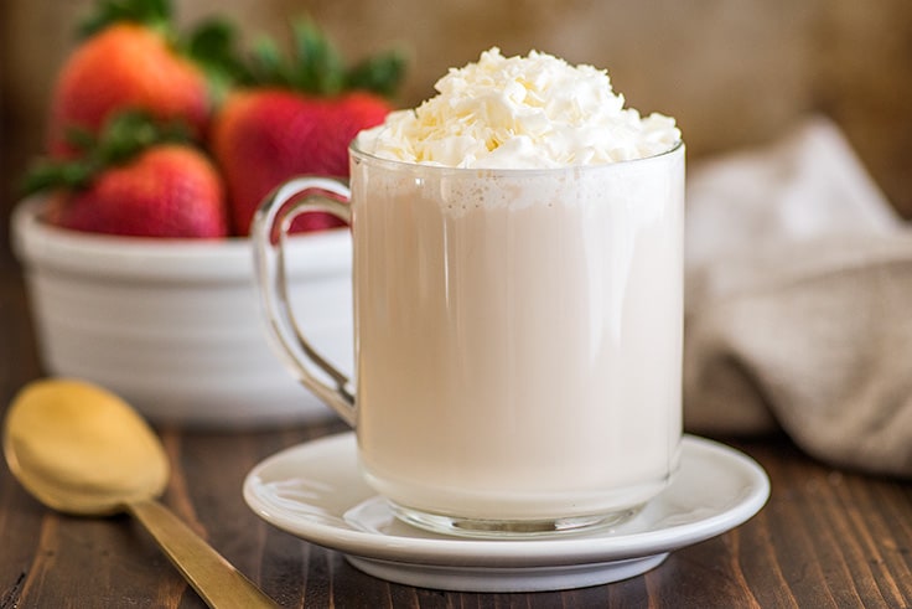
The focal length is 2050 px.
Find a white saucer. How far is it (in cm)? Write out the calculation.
Pixel: (497, 566)
Edges: (244, 499), (754, 514)
Span in the image = sqrt((754 - 244)**2 + (514 - 499)**2) = 510 px
True span ~ 13.6 cm
Depth = focal length * true span / span in the image = 2050 * 13.6 / 510 = 54.7 cm
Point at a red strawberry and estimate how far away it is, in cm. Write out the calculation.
Pixel: (298, 123)
Edges: (228, 192), (394, 53)
Span in the image = sqrt((394 - 228)**2 + (192 - 53)**2) = 217 px
True span ~ 7.5 cm
Depth = focal length * true span / span in the image = 2050 * 7.5 / 217 = 70.9 cm
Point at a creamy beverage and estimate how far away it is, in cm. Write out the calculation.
Pixel: (516, 302)
Edges: (512, 532), (523, 60)
Span in the image = sqrt((523 - 512)**2 + (532 - 60)**2) = 472 px
True span ~ 12.3 cm
Depth = focal length * true span / span in the image = 2050 * 12.3 / 472 = 53.4 cm
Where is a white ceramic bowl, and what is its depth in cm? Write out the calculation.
Pixel: (180, 319)
Edges: (29, 292), (351, 351)
Span in the image = sqrt((351 - 29)**2 + (351 - 292)**2) = 327 px
True span ~ 11.1 cm
Depth = focal length * true span / span in the image = 2050 * 11.1 / 327 = 69.6 cm
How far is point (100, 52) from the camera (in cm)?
75.1
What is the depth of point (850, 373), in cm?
65.2
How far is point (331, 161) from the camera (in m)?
0.710
